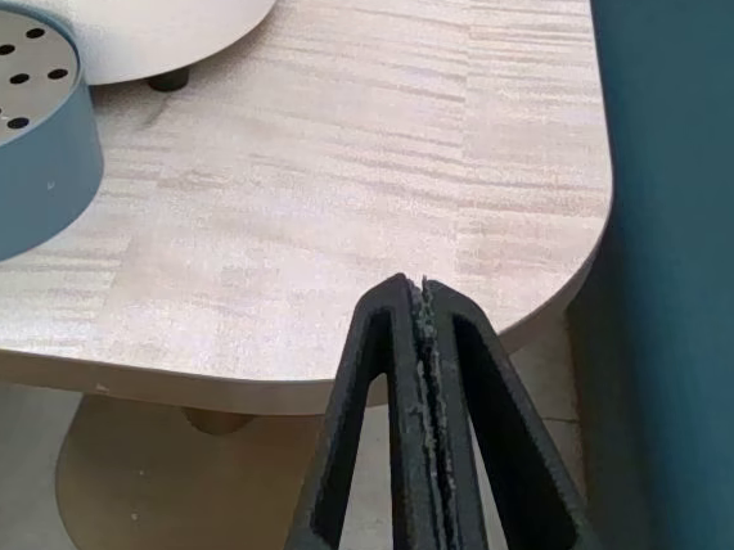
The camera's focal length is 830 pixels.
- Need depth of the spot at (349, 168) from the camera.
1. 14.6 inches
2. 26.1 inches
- 1
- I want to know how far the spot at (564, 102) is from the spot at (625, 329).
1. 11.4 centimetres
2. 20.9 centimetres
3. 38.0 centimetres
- 3
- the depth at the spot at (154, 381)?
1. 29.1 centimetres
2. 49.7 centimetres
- 1
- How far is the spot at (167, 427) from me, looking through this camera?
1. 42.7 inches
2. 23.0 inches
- 1
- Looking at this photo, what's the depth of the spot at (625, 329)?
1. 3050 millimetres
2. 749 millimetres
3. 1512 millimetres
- 2
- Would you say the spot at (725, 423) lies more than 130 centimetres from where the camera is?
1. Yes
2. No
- 2
